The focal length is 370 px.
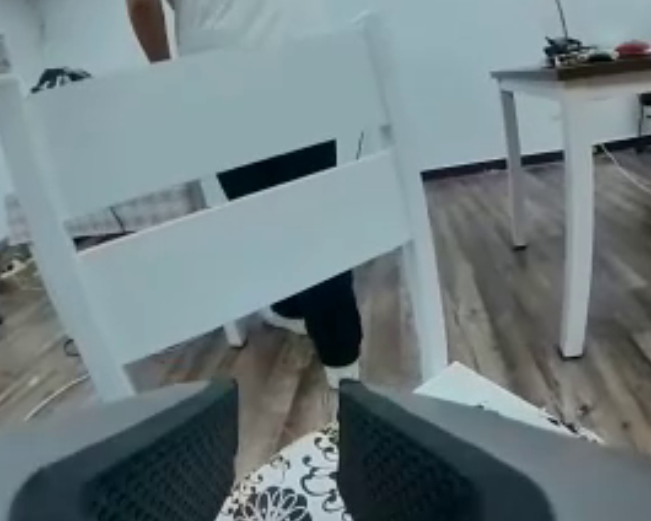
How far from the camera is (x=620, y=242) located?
4.502 feet

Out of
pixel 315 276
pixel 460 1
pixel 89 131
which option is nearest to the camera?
pixel 89 131

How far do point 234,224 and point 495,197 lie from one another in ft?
7.247

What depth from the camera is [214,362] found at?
129.0 cm

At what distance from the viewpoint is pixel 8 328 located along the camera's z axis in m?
1.666

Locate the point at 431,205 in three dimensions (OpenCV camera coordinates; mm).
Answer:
(671, -336, 2298)

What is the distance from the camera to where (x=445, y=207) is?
2.219m

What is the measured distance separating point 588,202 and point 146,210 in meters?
1.241

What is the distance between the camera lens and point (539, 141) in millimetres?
2537

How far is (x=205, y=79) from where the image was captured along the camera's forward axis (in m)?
0.249

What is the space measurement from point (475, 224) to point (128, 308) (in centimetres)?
189.7

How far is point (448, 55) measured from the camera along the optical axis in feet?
7.809

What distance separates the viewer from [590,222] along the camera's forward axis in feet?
2.536

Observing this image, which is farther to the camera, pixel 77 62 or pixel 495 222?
pixel 77 62

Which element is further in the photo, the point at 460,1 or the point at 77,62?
the point at 77,62

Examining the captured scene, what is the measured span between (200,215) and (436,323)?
296 millimetres

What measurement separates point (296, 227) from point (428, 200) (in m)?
2.216

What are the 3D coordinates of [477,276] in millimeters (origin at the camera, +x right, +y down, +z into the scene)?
(606, 73, 1455)

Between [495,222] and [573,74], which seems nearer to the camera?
[573,74]

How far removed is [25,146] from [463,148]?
2883 millimetres

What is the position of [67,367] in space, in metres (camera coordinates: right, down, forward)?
(-1.042, 0.480, 1.316)

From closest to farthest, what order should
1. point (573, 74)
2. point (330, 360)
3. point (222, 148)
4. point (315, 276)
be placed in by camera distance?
1. point (222, 148)
2. point (315, 276)
3. point (573, 74)
4. point (330, 360)

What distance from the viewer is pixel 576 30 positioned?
212.1 centimetres
